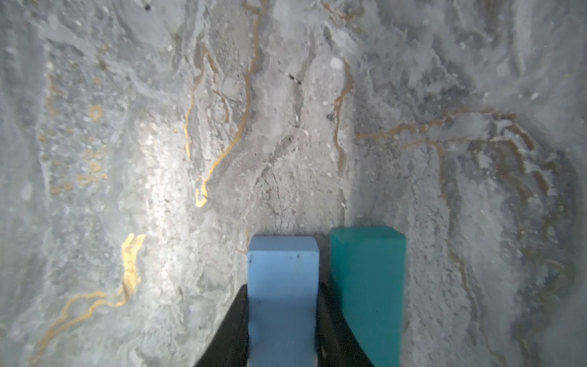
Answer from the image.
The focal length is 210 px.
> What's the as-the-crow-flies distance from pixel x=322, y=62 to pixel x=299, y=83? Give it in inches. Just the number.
0.5
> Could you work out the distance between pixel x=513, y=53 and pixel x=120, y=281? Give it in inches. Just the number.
7.8
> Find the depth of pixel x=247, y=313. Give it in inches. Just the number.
3.2
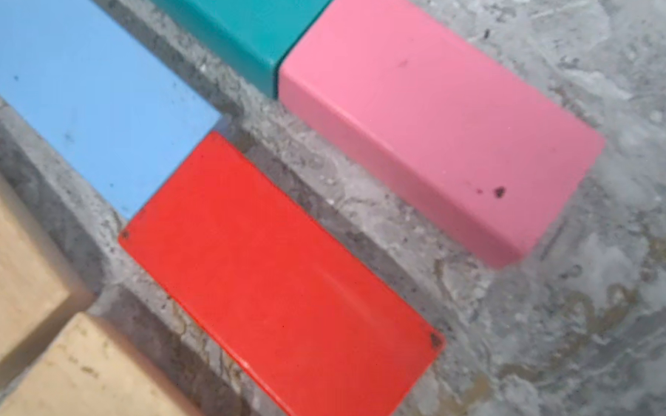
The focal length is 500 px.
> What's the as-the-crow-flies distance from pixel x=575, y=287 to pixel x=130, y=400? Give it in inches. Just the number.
3.7
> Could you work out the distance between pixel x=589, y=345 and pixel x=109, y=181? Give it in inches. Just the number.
4.1
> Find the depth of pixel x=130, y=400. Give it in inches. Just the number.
3.3
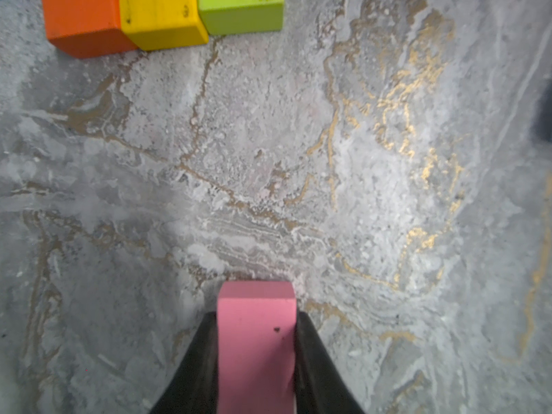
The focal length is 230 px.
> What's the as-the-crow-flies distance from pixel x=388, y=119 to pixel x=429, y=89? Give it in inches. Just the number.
0.7
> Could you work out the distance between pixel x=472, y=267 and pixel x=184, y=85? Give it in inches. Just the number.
5.2
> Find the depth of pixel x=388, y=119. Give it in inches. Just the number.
3.6
